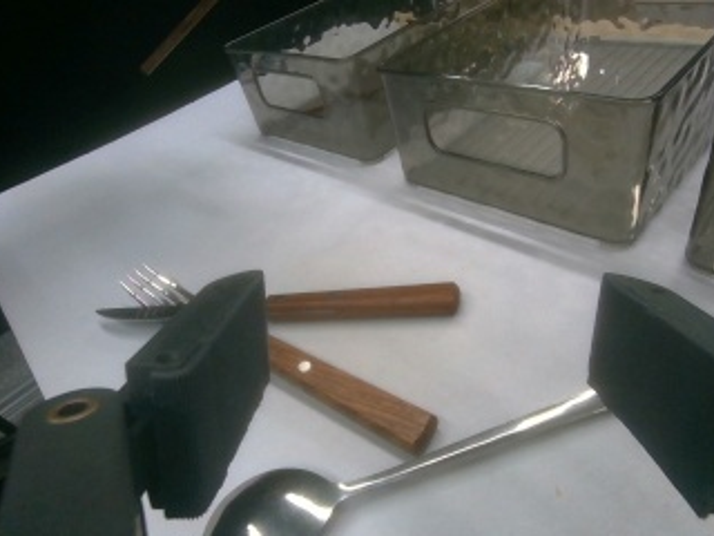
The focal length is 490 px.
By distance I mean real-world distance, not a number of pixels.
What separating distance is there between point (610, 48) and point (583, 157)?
26.1 cm

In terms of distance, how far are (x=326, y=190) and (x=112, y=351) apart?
0.541 feet

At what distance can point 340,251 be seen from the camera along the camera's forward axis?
285 mm

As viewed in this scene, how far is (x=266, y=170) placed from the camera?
0.385 m

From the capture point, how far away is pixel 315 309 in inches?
9.44

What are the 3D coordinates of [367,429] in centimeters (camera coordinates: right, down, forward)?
(0.4, 6.5, 19.4)

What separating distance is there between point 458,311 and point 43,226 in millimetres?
353

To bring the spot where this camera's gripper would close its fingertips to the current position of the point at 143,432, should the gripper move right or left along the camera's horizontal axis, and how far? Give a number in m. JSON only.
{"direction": "left", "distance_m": 0.043}

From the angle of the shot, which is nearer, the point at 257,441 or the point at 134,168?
the point at 257,441

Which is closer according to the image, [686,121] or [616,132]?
[616,132]

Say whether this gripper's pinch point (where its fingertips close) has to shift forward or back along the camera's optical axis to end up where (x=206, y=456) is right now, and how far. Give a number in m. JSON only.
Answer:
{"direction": "back", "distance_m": 0.043}

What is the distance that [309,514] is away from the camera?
0.175 meters

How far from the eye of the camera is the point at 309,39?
452 millimetres

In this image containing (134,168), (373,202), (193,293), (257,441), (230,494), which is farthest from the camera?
(134,168)

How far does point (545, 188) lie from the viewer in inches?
9.40

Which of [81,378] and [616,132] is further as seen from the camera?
[81,378]

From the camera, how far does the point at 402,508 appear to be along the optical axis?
0.552 feet

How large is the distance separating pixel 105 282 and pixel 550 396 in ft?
0.909

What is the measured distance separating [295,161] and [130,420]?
1.102ft

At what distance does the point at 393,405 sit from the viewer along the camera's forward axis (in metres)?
0.187

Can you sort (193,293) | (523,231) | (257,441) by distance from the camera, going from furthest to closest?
(193,293)
(523,231)
(257,441)

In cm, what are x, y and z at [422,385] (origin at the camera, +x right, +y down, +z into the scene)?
(2.8, 4.9, 20.3)

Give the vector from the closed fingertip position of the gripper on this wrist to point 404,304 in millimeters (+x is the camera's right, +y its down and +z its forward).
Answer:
(7, 11, 115)

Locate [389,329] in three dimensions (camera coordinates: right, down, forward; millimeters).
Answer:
(16, 29, 230)

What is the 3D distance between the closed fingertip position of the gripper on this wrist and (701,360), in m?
0.056

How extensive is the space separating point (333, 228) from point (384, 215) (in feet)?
0.108

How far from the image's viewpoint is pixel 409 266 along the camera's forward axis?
10.23 inches
